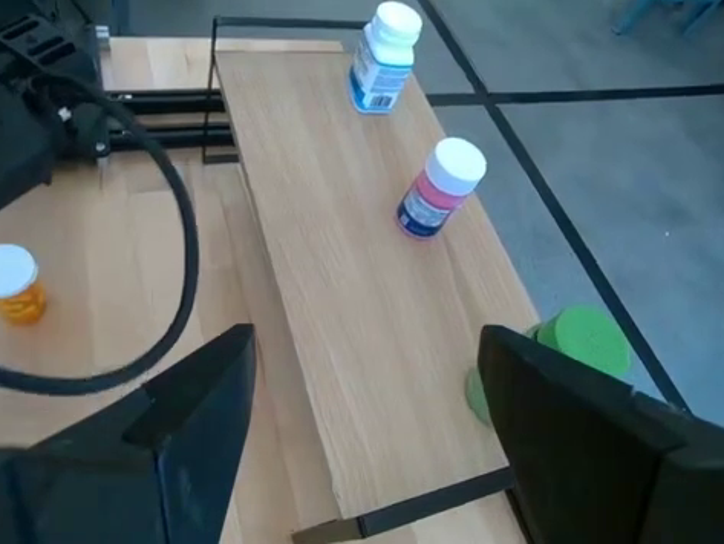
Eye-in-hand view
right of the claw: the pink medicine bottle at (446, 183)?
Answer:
Yes.
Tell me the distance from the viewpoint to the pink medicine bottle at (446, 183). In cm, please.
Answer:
Roughly 34.5 cm.
